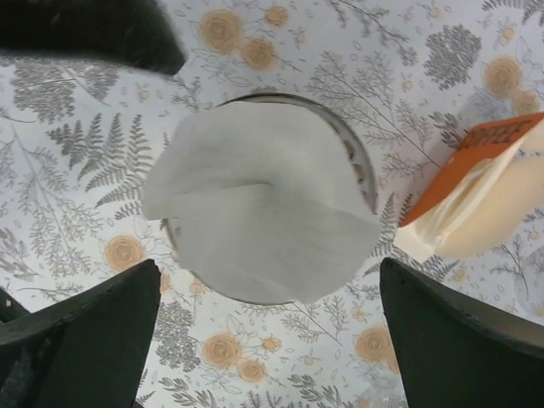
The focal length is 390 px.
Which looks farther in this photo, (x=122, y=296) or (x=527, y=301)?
(x=527, y=301)

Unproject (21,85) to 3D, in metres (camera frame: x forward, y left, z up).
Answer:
(0.362, 0.233, 0.110)

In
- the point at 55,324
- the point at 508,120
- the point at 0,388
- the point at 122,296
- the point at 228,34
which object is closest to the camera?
the point at 0,388

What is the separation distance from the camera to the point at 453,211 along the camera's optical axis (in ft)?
1.105

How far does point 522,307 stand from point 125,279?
479 millimetres

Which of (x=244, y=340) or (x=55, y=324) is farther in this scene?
(x=244, y=340)

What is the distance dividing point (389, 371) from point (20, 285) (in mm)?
412

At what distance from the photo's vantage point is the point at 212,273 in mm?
199

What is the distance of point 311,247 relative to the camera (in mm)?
205

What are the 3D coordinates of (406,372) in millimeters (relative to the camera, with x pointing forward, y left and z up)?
(119, -42, -53)

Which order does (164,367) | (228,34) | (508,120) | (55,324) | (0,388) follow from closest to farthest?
(0,388) → (55,324) → (508,120) → (228,34) → (164,367)

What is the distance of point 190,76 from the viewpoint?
0.374m

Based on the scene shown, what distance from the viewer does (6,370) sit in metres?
0.063

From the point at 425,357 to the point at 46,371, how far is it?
0.092m

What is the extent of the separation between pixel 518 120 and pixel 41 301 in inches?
18.74

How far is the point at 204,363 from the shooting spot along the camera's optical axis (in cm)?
41.9

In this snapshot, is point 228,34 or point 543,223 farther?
point 543,223

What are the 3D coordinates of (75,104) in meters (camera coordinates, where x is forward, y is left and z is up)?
(0.368, 0.186, 0.094)

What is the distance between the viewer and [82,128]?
0.372m

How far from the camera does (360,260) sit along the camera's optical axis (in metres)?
0.195

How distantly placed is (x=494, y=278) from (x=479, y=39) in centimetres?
25.8

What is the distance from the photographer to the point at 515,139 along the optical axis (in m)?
0.291

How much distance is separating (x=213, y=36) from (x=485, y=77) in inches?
10.89
